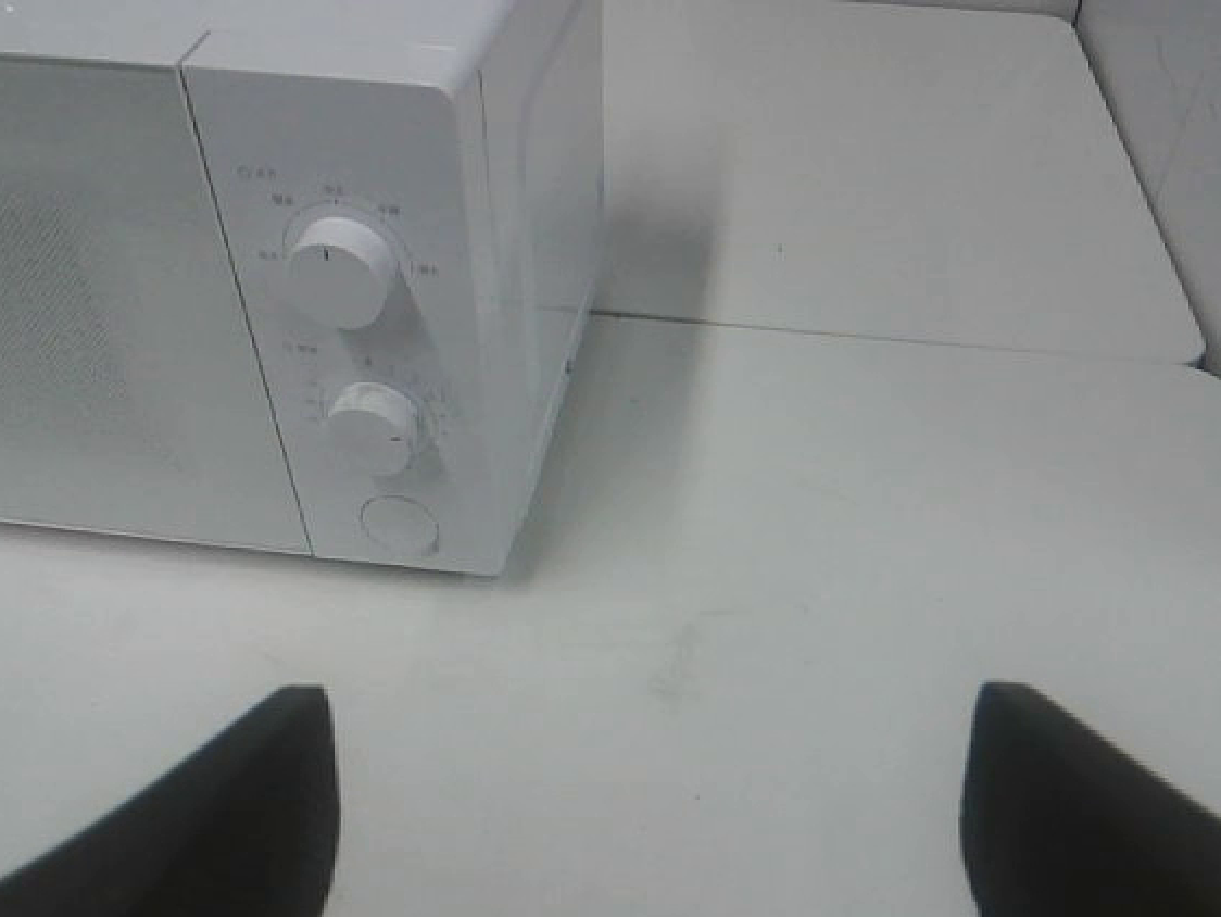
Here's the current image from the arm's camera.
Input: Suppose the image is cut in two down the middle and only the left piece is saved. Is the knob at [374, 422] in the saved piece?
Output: yes
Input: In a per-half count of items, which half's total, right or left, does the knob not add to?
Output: right
